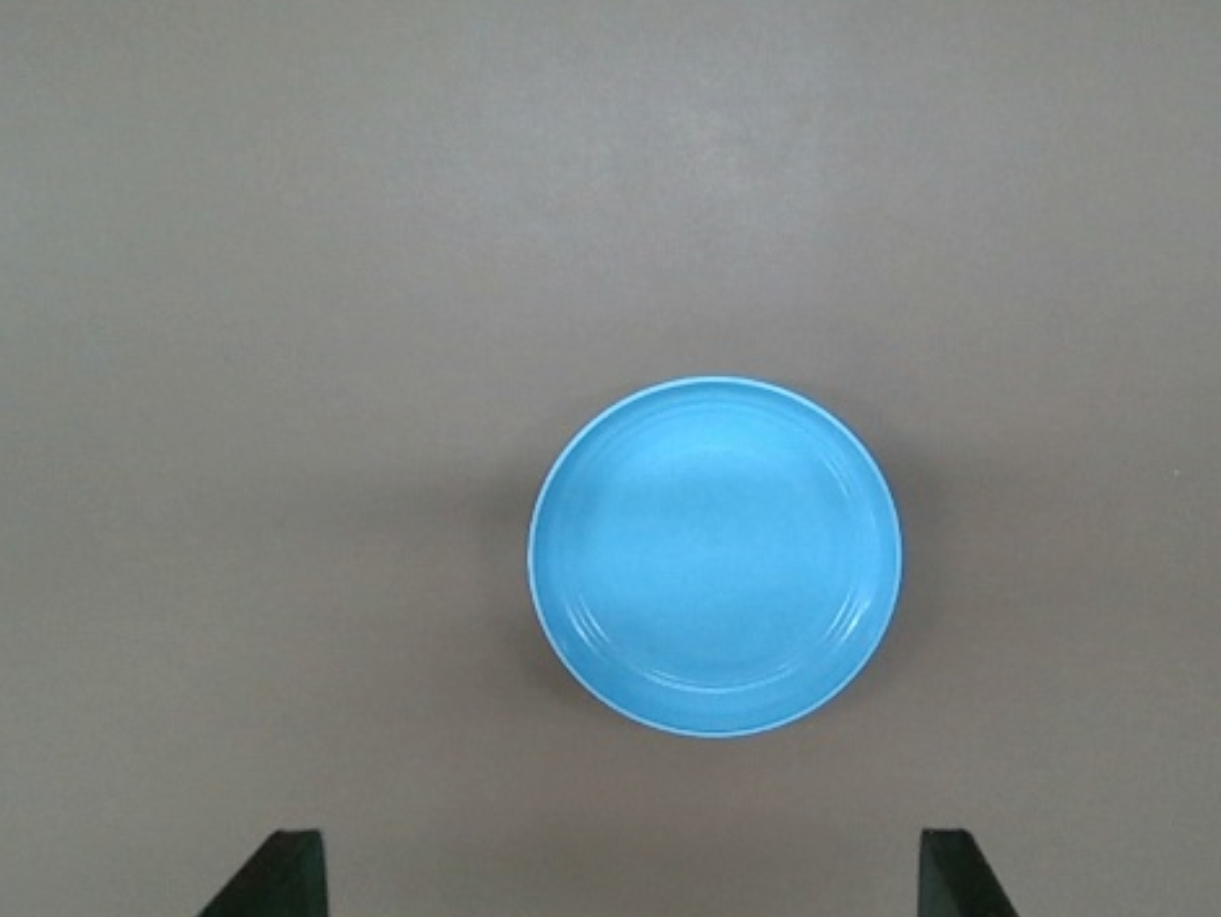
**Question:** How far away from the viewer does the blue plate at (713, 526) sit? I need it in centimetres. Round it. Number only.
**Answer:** 55

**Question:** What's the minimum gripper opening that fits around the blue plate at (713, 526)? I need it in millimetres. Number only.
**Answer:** 196

